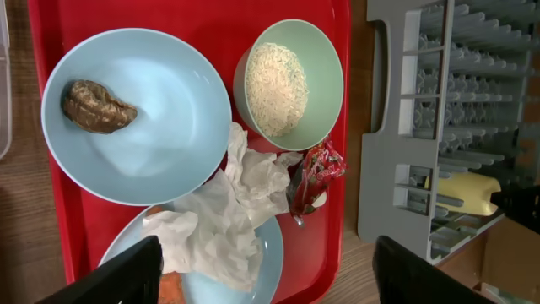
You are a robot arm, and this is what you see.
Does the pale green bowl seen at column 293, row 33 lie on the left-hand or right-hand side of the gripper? right
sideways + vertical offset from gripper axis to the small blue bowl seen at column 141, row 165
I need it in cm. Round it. left 11; down 4
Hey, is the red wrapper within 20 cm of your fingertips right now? No.
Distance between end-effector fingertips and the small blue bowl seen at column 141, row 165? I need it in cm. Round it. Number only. 17
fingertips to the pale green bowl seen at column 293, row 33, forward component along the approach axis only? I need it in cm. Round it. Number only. 22
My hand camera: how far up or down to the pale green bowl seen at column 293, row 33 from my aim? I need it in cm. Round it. up 6
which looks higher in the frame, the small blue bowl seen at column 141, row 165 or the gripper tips The small blue bowl seen at column 141, row 165.
